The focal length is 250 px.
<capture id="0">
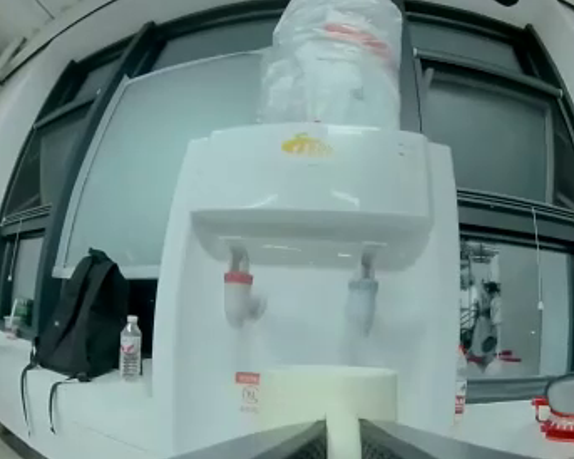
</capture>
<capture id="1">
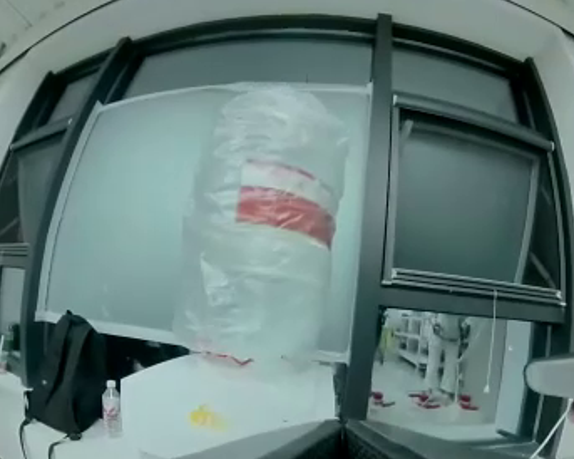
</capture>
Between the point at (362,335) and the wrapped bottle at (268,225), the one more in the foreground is the wrapped bottle at (268,225).
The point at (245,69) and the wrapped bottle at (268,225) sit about 1.44 m from each other.
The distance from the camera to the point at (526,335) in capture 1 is 0.82 m.
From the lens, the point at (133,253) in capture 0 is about 1.07 m away.
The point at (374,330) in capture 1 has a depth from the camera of 0.74 m.
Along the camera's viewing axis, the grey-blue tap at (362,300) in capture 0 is 0.18 m out.
